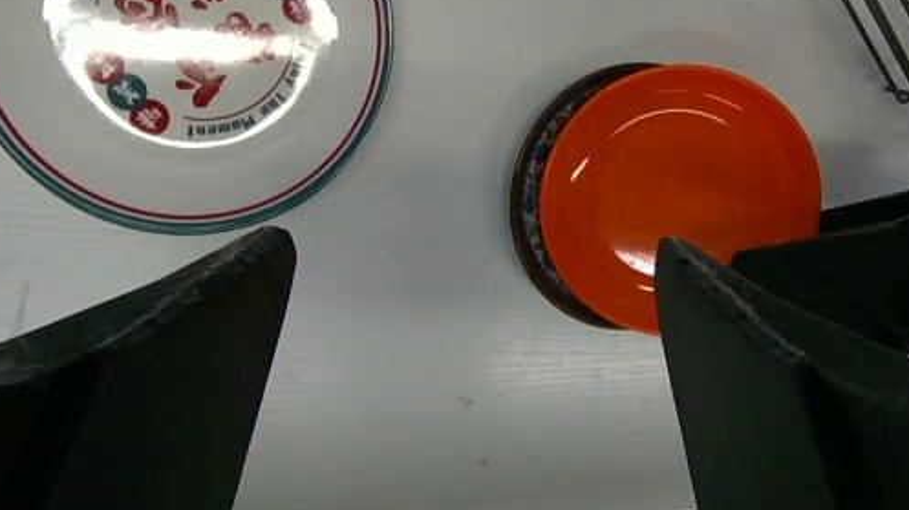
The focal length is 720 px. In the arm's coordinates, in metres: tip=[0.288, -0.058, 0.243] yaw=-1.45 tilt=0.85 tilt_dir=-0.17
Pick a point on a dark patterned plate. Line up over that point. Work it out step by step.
Dark patterned plate: at (527, 205)
Spot straight below the gripper: (349, 169)
Error right in the image ≈ 0.092 m
Error up in the image ≈ -0.020 m
Image right, in the arm's axes = (cos(yaw), sin(yaw)) = (cos(-1.45), sin(-1.45)) = (0.121, -0.993)
Image up, in the arm's axes = (-sin(yaw), cos(yaw)) = (0.993, 0.121)
Move = error right × image right + error up × image up = 0.092 × (0.121, -0.993) + (-0.020) × (0.993, 0.121) = (-0.009, -0.094) m
Target = tip + move = (0.288, -0.058) + (-0.009, -0.094) = (0.279, -0.152) m
Length of the move = √((-0.009)² + (-0.094)²) = 0.094 m
Lined up to begin with (within 0.02 m)? 0.094 ≥ 0.02, so no
